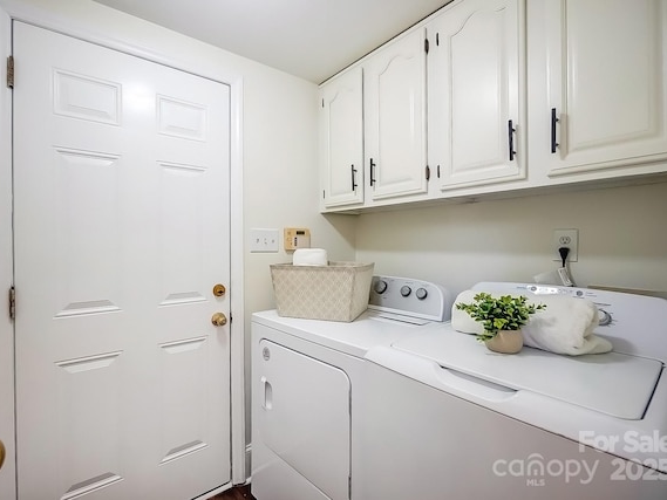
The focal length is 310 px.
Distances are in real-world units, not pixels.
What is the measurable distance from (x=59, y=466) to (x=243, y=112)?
1762mm

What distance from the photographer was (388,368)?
947 mm

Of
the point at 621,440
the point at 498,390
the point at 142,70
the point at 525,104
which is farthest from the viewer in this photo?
the point at 142,70

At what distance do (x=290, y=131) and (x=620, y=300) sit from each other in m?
1.68

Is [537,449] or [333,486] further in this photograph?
[333,486]

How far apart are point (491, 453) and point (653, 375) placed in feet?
1.58

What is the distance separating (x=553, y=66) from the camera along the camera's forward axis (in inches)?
41.4

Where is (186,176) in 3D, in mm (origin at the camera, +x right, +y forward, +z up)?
(-712, 1504, 357)

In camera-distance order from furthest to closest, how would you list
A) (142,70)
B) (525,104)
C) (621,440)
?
(142,70)
(525,104)
(621,440)

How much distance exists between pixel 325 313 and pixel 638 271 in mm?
1195

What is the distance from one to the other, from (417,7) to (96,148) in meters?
1.46

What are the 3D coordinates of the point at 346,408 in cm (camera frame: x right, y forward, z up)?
(4, 111, -56)

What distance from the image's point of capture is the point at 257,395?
155cm

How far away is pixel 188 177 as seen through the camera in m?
1.51

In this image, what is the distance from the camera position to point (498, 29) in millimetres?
1175

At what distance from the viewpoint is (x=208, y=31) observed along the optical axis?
1470 millimetres

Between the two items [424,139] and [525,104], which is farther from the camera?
[424,139]

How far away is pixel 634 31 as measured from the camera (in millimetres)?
916

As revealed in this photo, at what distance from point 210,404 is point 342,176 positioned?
1.41 m

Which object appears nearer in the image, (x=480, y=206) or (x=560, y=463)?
(x=560, y=463)

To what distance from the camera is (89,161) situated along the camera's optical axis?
49.6 inches

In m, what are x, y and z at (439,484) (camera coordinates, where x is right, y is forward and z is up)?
(0.27, 0.82, -0.60)

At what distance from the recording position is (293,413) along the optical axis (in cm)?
132
